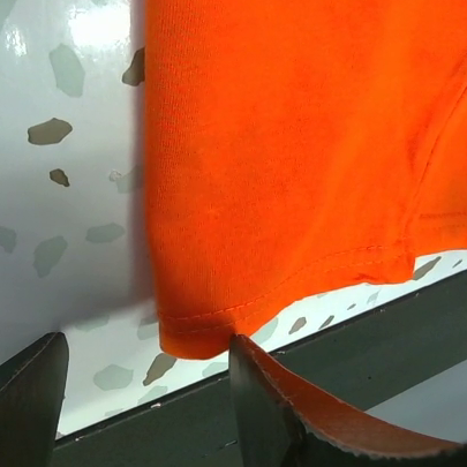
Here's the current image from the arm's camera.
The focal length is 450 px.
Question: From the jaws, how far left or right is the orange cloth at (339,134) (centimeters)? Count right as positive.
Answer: 6.1

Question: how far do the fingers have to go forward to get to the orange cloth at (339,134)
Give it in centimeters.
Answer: 4.3

